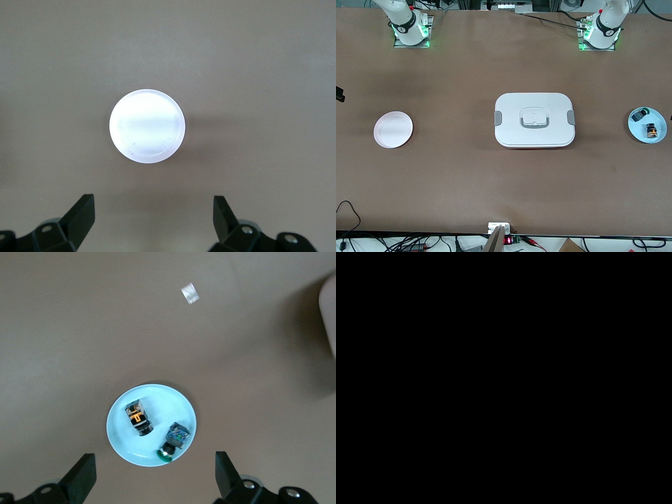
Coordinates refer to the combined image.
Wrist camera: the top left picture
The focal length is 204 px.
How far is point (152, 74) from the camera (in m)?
0.491
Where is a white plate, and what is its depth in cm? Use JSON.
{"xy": [146, 125], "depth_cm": 51.2}
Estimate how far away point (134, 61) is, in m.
0.485
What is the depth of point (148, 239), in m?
0.573
